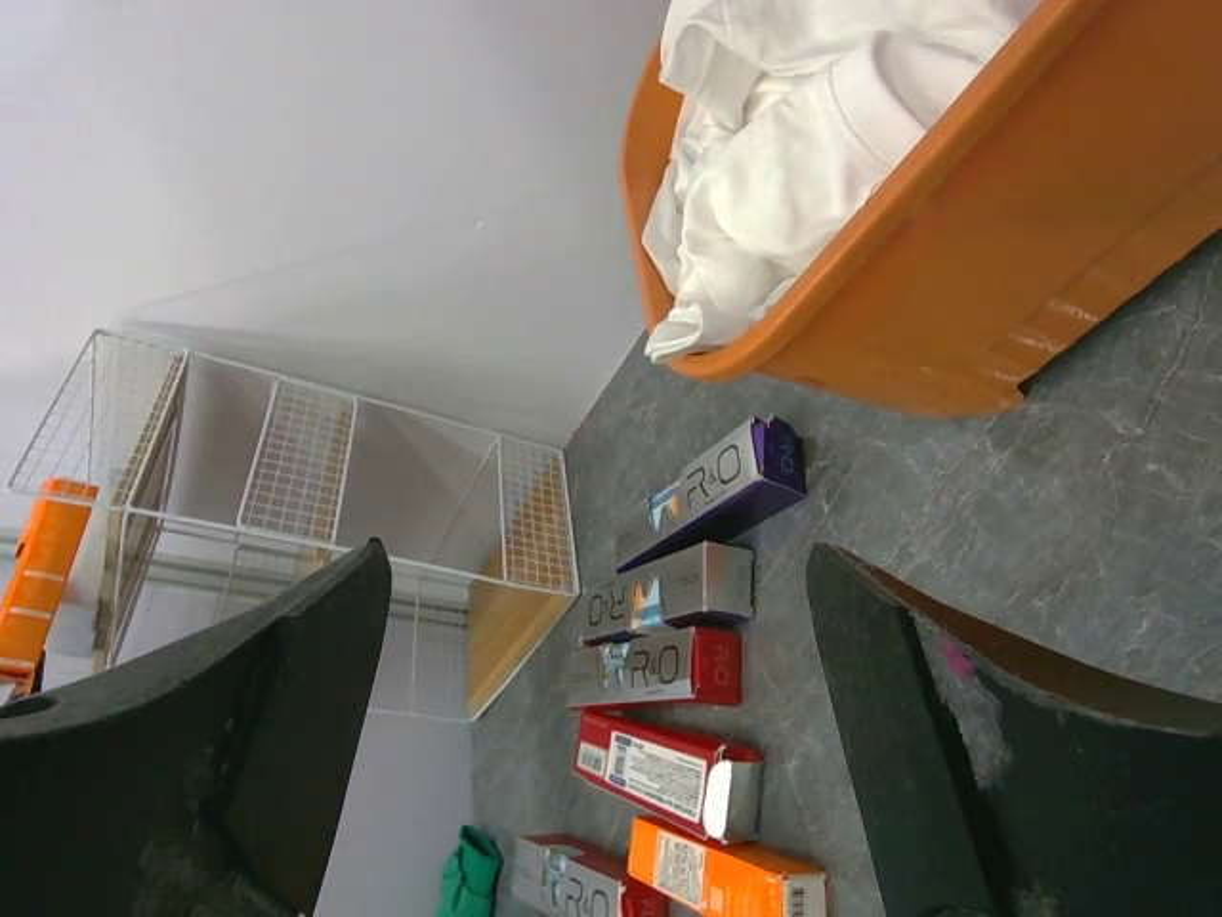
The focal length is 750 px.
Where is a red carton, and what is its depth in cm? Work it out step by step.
Location: (694, 778)
Edge pixels: (660, 814), (678, 730)
Size in the image = √((678 − 660)² + (814 − 730)²) = 86 px
Real size ≈ 5.4 cm
Depth = focal length × real size / size in the image = 750 × 5.4 / 86 = 47.1 cm
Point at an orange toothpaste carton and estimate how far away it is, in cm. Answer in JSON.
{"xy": [745, 879], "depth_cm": 41.0}
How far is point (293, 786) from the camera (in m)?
0.103
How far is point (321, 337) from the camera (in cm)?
73.1
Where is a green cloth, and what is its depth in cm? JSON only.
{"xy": [472, 868], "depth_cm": 77.9}
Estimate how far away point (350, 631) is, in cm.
12.6
